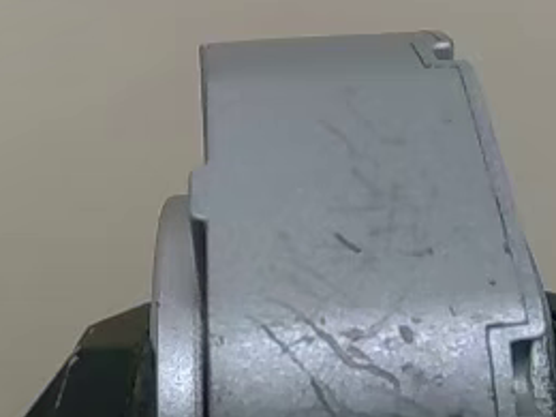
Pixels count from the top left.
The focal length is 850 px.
Work out how far the scuffed grey metal housing at pixel (362, 375) is from the camera's viewpoint. A rough figure will do. Say it as you would aloud.

seven centimetres

quick q: the point at (396, 249) under 10 centimetres from the cam? Reply YES or NO.

YES

depth from camera for the point at (122, 394)
A rough figure will do. Say it as you would aloud.

seven centimetres

Depth reading at the point at (482, 315)? A rough figure will do. Say it as you would aloud.

eight centimetres

At what distance from the camera does the point at (182, 353) appear? A rough figure will do. Say it as you would aloud.

eight centimetres

Under 5 centimetres from the camera, the point at (274, 217)? Reply YES or NO.

NO

If you measured straight from the point at (336, 182) to the scuffed grey metal housing at pixel (362, 375) with a ruler, what would you get? A rough figure will do. Say it as you would aloud.

two centimetres

What depth would a depth sensor at the camera report for the point at (336, 182)? A rough figure will do. Say it as you would aloud.

nine centimetres

